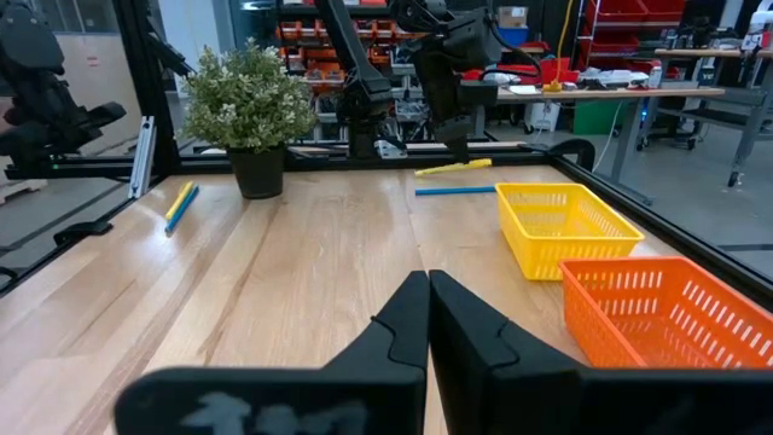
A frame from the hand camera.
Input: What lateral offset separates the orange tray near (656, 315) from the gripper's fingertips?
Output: 22.2cm to the right or so.
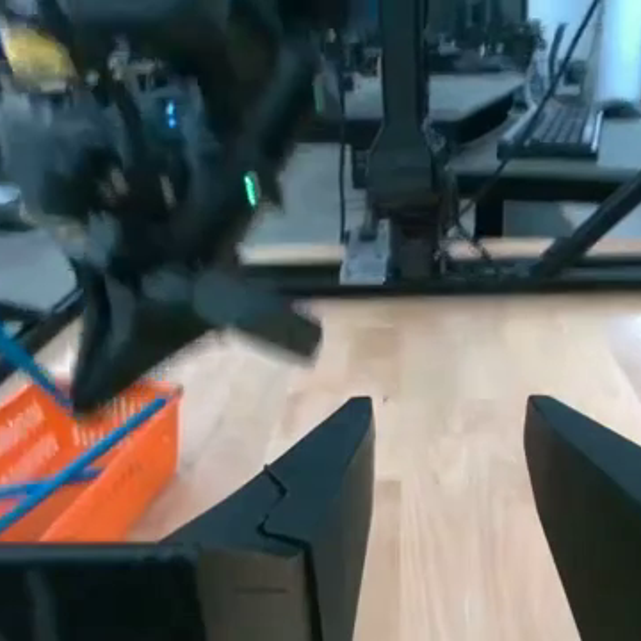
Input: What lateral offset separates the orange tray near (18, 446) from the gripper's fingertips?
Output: 26.1cm to the left or so.
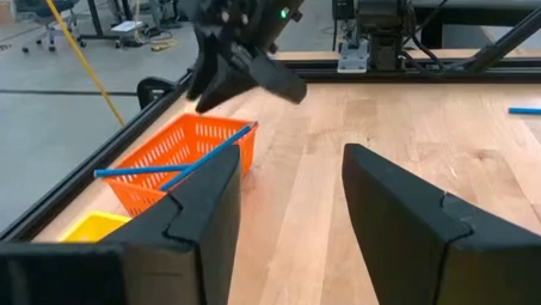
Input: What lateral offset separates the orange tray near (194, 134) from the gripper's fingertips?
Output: 9.8cm to the left or so.
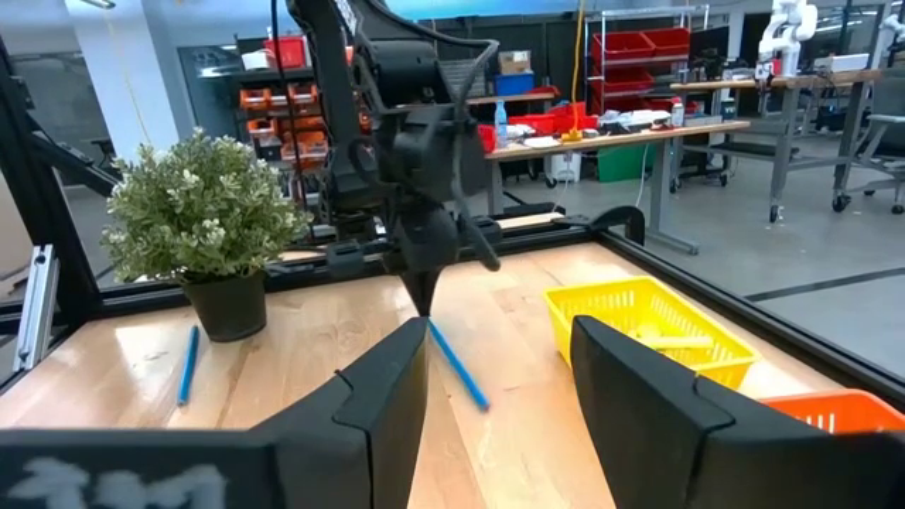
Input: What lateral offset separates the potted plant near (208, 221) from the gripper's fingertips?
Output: 24.7cm to the left or so.
